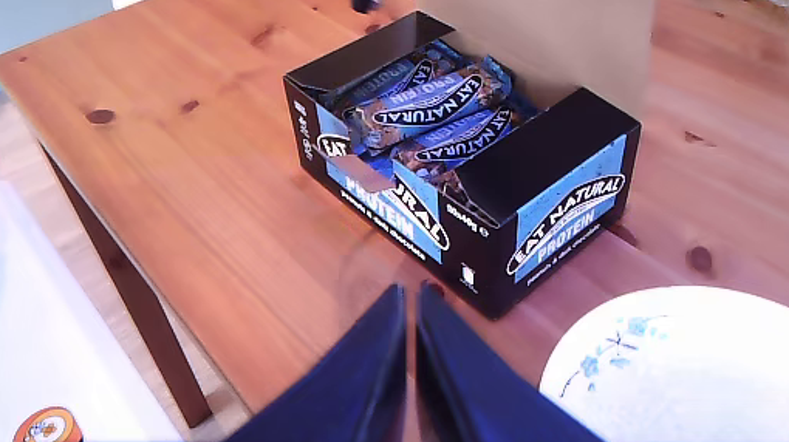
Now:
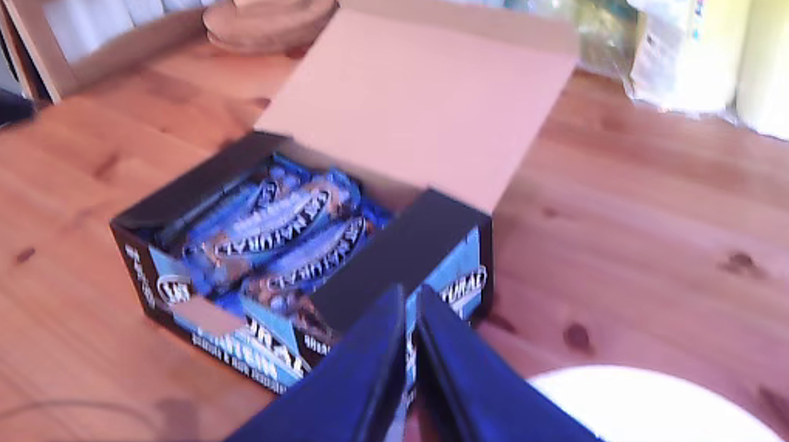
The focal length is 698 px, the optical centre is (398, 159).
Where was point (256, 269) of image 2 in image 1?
[406, 140]
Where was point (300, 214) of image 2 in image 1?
[452, 95]
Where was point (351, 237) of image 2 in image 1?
[497, 124]
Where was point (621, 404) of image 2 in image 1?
[739, 321]
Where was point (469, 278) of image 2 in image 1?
[607, 181]
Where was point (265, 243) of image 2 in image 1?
[417, 117]
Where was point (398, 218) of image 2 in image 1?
[545, 113]
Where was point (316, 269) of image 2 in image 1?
[461, 148]
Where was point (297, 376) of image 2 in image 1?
[433, 241]
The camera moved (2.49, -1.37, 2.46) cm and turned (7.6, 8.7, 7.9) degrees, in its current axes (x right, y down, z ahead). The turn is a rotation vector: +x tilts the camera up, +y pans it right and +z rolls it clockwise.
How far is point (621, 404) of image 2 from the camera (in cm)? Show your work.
Match in image 1: (739, 321)
Lens distortion: small
With the camera's turn undone = (739, 321) rotated by (-7.6, -8.7, -7.9) degrees = (650, 368)
Parallax in y = 368 - 404 = -36 px
Pixels from centre = 368 - 159 = 209 px
Depth = (focal length · move down - pixels from centre · move ahead) / parallax = (698 · (-1.37) - 209 · 2.46) / (-36) = (-956.26 - 514.14) / (-36) = -1470.4 / (-36) = 40.8 cm
